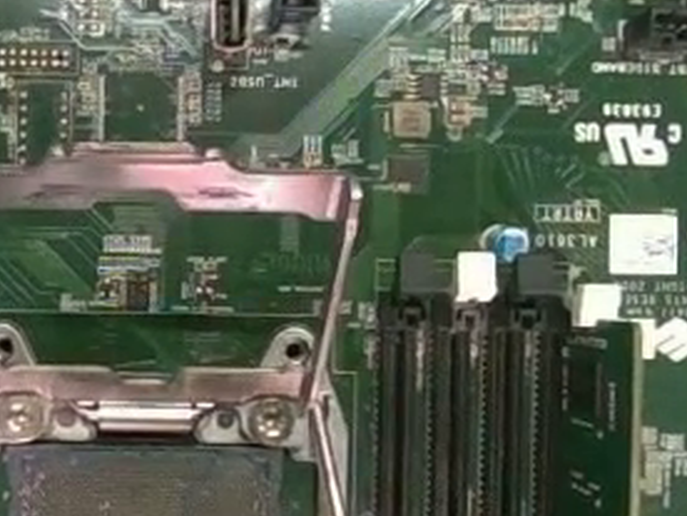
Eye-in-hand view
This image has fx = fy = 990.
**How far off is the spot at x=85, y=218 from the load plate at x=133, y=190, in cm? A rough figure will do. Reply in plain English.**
The load plate at x=133, y=190 and the spot at x=85, y=218 sit about 6 centimetres from each other.

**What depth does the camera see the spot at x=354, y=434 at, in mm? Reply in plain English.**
From where the picture was taken, the spot at x=354, y=434 is about 190 millimetres away.

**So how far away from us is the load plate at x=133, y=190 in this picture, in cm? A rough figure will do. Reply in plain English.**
The distance between the lens and the load plate at x=133, y=190 is 13 centimetres.

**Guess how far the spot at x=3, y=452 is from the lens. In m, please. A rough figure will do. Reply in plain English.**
Relative to the camera, the spot at x=3, y=452 sits at a depth of 0.18 metres.

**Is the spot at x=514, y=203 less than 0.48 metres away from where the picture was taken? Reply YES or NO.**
YES.

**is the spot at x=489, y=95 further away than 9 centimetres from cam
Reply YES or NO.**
YES.

